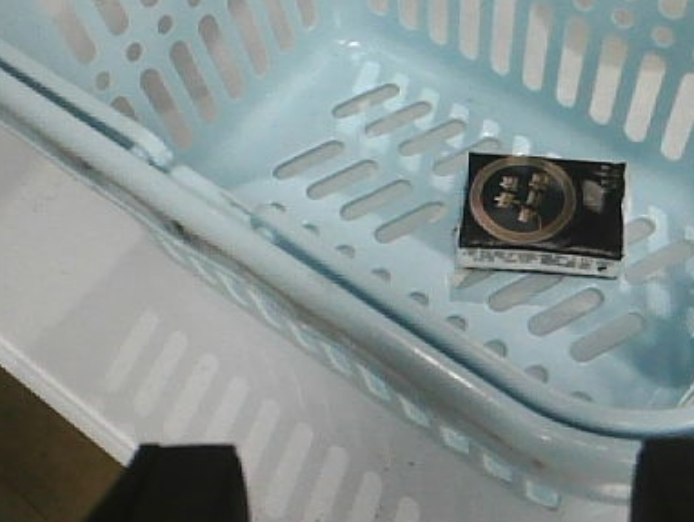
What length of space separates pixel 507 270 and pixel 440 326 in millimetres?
209

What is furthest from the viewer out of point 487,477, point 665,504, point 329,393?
point 329,393

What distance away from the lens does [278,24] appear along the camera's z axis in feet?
1.503

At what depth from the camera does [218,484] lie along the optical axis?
0.103 metres

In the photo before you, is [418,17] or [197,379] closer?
[197,379]

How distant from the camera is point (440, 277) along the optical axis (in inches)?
16.48

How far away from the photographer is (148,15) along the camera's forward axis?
389mm

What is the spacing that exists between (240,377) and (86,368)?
73 millimetres

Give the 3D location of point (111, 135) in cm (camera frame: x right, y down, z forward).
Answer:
(-6.5, -3.5, 25.5)

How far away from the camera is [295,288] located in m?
0.222

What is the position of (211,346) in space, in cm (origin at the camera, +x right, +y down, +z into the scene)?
(-6.3, 4.0, 42.4)

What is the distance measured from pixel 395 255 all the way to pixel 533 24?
4.91 inches

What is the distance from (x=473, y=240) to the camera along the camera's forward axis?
39.6 centimetres

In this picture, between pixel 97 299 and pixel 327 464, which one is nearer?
pixel 327 464

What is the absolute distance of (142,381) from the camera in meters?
0.420

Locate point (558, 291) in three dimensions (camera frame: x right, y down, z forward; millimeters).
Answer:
(98, 14, 407)

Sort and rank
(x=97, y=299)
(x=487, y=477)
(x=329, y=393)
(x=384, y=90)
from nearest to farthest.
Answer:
1. (x=487, y=477)
2. (x=329, y=393)
3. (x=97, y=299)
4. (x=384, y=90)

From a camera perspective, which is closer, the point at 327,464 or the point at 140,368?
the point at 327,464

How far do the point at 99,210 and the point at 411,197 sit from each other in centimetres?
16.0

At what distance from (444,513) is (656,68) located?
0.209 meters

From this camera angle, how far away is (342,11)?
0.480 m

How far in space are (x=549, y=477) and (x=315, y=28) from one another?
33.4 centimetres

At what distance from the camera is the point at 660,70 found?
375mm
